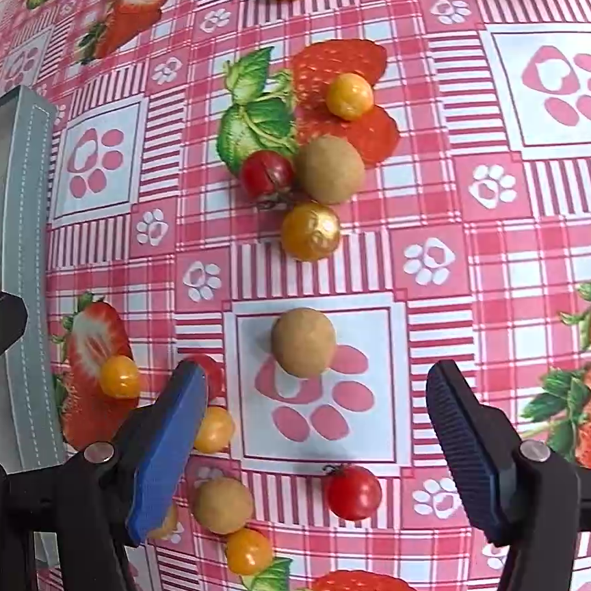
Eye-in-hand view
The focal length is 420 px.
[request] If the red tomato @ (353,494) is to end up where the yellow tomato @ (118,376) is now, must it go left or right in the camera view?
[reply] left
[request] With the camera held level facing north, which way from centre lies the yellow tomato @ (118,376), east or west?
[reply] west
